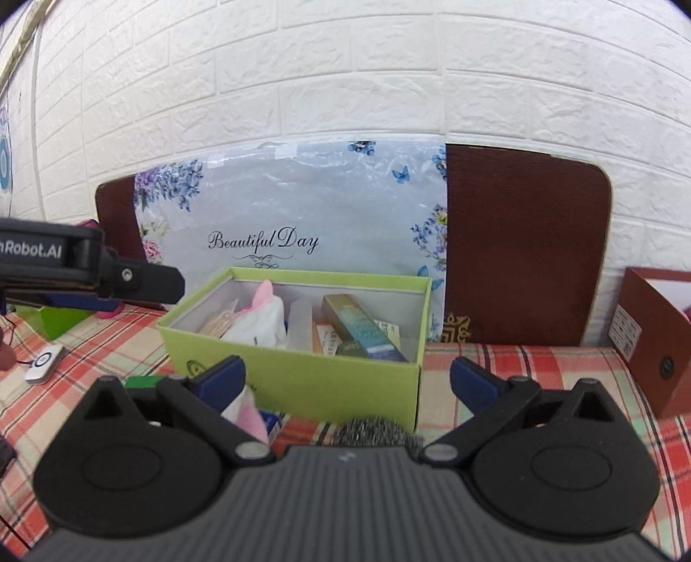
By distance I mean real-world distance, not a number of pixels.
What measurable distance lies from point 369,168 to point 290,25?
22.6cm

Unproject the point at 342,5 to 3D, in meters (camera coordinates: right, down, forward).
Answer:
(-0.005, -0.336, 0.287)

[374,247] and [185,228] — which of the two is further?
[185,228]

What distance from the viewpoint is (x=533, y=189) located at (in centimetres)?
30.5

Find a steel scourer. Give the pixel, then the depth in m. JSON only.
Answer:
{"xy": [374, 432], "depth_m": 0.237}

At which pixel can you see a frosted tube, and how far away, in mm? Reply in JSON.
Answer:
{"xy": [300, 324], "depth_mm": 360}

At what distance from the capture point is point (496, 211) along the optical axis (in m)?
0.327

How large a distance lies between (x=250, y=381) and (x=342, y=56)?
0.378 metres

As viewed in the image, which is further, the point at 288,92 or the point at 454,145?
the point at 288,92

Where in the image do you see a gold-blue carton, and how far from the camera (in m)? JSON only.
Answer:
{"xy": [363, 331], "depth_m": 0.334}

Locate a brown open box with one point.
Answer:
(657, 333)

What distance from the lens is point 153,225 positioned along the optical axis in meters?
0.454

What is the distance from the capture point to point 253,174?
0.383 metres

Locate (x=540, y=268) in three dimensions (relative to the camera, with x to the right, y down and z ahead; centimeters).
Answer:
(23.3, -1.3, 33.4)

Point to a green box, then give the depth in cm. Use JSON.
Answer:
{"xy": [302, 381], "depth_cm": 26.9}

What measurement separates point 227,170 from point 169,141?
0.485 ft

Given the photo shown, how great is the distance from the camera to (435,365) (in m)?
0.357

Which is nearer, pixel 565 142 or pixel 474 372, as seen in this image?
pixel 474 372

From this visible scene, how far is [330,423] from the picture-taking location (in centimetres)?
29.1

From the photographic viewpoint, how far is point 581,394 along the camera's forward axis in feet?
0.228

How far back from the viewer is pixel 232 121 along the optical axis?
0.385 meters

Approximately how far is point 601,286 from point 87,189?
952mm
